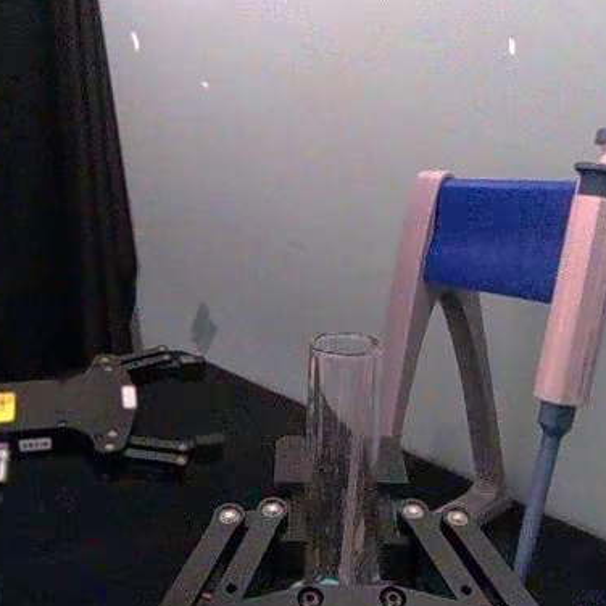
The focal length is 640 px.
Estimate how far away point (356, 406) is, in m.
0.140
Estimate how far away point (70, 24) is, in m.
0.946
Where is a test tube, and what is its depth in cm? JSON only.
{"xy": [342, 423], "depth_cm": 14.0}
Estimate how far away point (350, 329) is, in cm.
65.9
